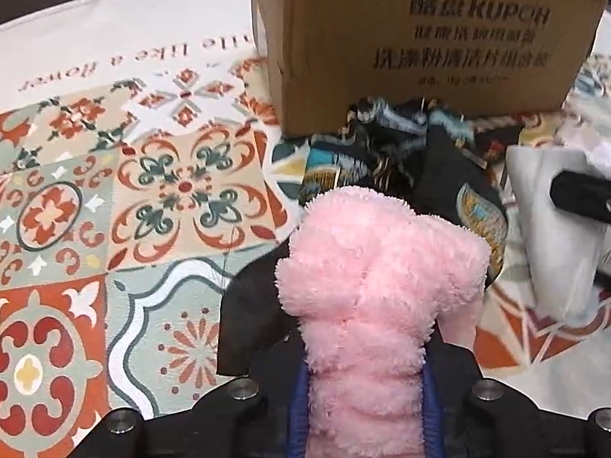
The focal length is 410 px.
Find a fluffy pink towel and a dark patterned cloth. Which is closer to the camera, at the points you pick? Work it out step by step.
Fluffy pink towel: at (370, 272), depth ~ 9.2 cm
Dark patterned cloth: at (415, 151), depth ~ 17.6 cm
Compare the depths: 9.2 < 17.6
Closer: fluffy pink towel
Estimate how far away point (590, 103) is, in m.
0.342
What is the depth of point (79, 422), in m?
0.125
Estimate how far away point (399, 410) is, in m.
0.082
